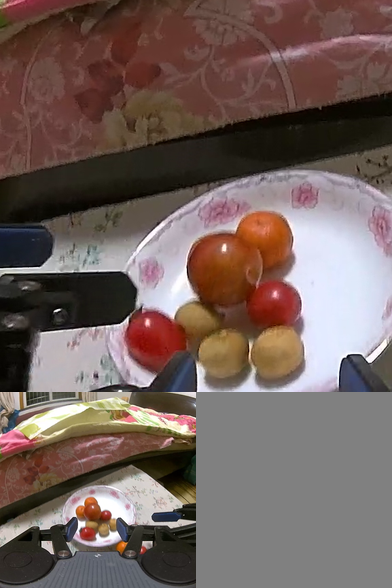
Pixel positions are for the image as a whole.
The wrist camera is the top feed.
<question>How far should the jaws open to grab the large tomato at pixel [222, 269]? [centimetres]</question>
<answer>4 cm.</answer>
